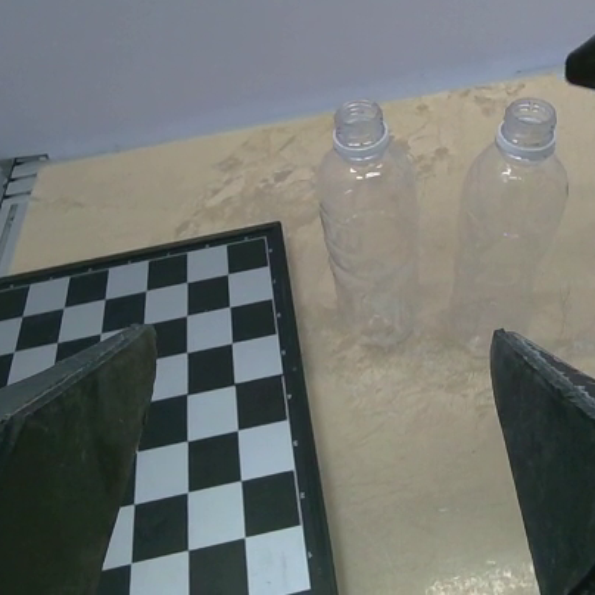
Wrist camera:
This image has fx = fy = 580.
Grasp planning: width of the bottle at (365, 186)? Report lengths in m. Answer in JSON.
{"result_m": 0.061}

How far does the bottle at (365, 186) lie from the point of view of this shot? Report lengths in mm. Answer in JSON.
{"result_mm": 335}

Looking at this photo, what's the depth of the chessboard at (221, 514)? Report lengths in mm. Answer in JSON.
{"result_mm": 363}

